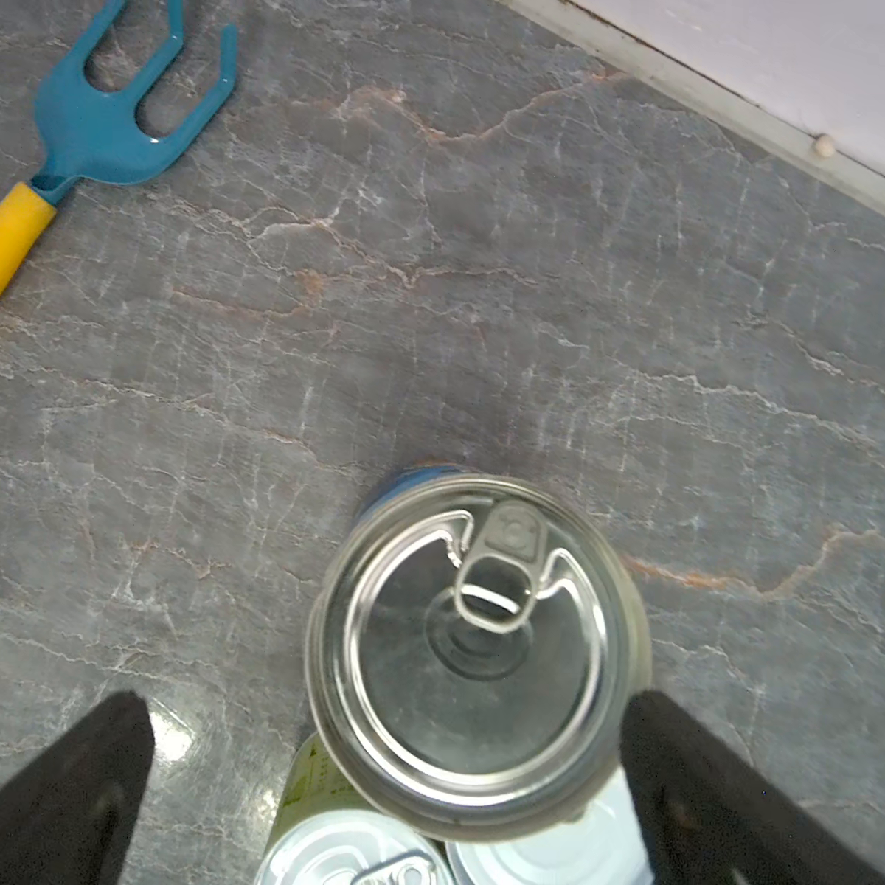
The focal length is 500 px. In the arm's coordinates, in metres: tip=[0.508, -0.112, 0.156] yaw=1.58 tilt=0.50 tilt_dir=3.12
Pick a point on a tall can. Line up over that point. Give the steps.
Tall can: at (477, 658)
Going straight down, the gripper lands at: (376, 651)
Gap right in the image ≈ 0.026 m
Gap up in the image ≈ -0.002 m
Image right, in the arm's axes = (cos(yaw), sin(yaw)) = (cos(1.58), sin(1.58)) = (-0.009, 1.000)
Image up, in the arm's axes = (-sin(yaw), cos(yaw)) = (-1.000, -0.009)
Move = gap right × image right + gap up × image up = 0.026 × (-0.009, 1.000) + (-0.002) × (-1.000, -0.009) = (0.002, 0.026) m
Target = tip + move = (0.508, -0.112) + (0.002, 0.026) = (0.510, -0.086) m
Distance to move = √(0.002² + 0.026²) = 0.026 m
Already lined up (within 0.02 m)? 0.026 ≥ 0.02, so no
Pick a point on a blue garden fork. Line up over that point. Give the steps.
Blue garden fork: at (99, 145)
Going straight down, the gripper lands at: (376, 651)
Gap right in the image ≈ -0.128 m
Gap up in the image ≈ 0.183 m
Image right, in the arm's axes = (cos(yaw), sin(yaw)) = (cos(1.58), sin(1.58)) = (-0.009, 1.000)
Image up, in the arm's axes = (-sin(yaw), cos(yaw)) = (-1.000, -0.009)
Move = gap right × image right + gap up × image up = -0.128 × (-0.009, 1.000) + 0.183 × (-1.000, -0.009) = (-0.182, -0.130) m
Target = tip + move = (0.508, -0.112) + (-0.182, -0.130) = (0.326, -0.242) m
Distance to move = √((-0.182)² + (-0.130)²) = 0.224 m
Already lined up (within 0.02 m)? 0.224 ≥ 0.02, so no
